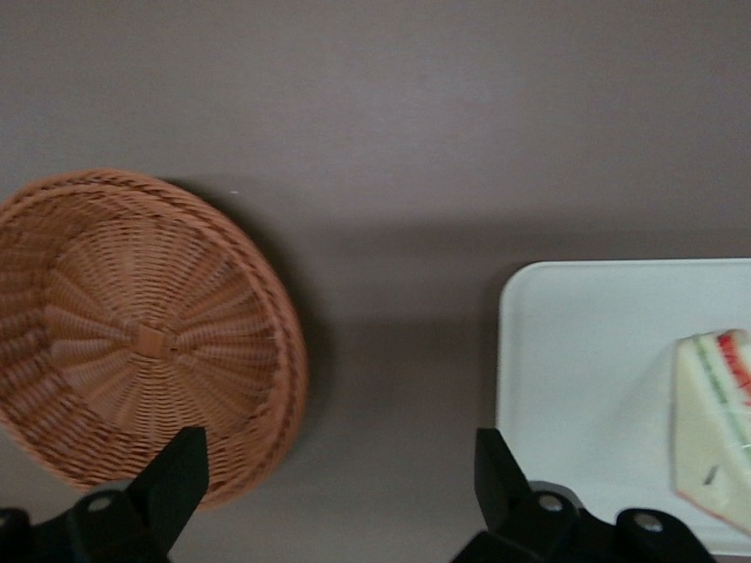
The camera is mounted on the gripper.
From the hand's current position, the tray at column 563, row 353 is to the right.
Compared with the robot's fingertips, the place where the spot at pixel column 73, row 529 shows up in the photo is lower.
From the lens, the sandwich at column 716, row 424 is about 357 mm away.
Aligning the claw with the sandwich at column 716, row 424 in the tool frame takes 280 mm to the right and 86 mm down.
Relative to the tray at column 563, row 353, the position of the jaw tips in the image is lower.
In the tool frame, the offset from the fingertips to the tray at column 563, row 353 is 166 mm to the right, 37 mm down and 206 mm forward.
